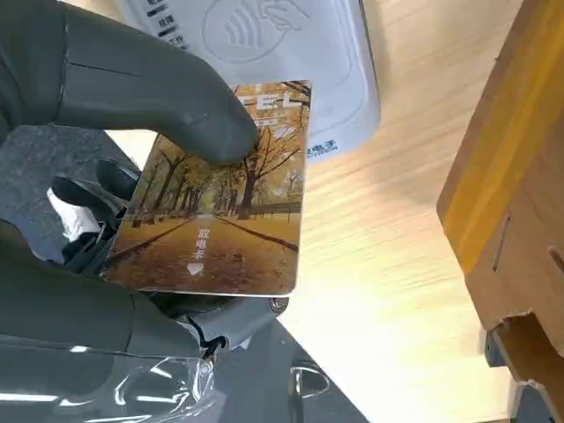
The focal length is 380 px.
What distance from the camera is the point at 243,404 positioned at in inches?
50.30

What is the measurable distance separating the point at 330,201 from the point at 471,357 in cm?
24.1

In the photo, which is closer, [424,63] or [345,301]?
[424,63]

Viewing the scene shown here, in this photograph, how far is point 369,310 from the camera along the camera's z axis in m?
0.32

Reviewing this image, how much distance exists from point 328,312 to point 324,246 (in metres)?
0.08

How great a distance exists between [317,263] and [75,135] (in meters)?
0.98

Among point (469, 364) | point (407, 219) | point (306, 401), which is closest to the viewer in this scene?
point (407, 219)

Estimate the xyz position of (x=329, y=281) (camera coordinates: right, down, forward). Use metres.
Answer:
(0.035, 0.053, 0.294)

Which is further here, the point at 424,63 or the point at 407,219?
the point at 407,219

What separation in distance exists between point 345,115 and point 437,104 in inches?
2.39

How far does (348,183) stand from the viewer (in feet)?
0.77

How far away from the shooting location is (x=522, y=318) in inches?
6.79

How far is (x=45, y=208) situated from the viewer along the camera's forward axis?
117.0cm

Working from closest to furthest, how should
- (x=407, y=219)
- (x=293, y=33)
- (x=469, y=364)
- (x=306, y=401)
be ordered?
(x=293, y=33) → (x=407, y=219) → (x=469, y=364) → (x=306, y=401)

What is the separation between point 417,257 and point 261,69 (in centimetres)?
18.3

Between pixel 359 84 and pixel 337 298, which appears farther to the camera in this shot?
pixel 337 298

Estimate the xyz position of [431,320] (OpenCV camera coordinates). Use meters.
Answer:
(0.126, 0.092, 0.331)

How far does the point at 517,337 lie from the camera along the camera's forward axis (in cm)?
16.8

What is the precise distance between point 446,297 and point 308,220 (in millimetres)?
140

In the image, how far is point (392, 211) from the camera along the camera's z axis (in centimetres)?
25.1

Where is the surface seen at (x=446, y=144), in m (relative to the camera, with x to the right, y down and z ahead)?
(0.091, -0.038, 0.219)

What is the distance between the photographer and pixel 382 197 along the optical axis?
0.796 ft

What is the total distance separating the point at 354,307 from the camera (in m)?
0.32
